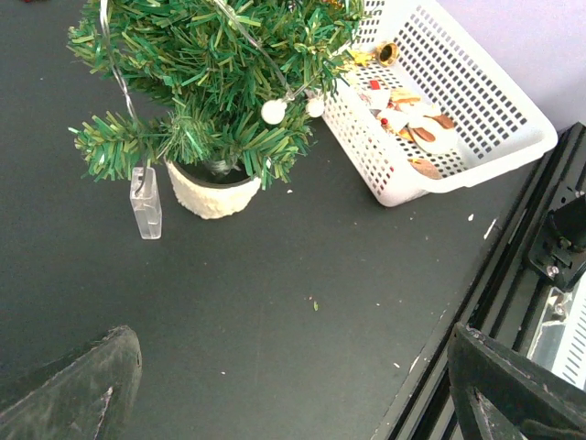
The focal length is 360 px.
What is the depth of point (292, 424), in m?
0.31
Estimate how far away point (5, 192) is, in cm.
34.0
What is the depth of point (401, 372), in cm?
35.4
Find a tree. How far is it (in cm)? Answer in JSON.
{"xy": [179, 50], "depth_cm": 20.1}
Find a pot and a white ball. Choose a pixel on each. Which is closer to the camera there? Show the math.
Pot: pixel (211, 201), depth ≈ 34.4 cm
White ball: pixel (273, 109), depth ≈ 23.0 cm
Comparison: 23.0 < 34.4
Answer: white ball
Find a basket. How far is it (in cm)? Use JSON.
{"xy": [505, 133], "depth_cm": 48.8}
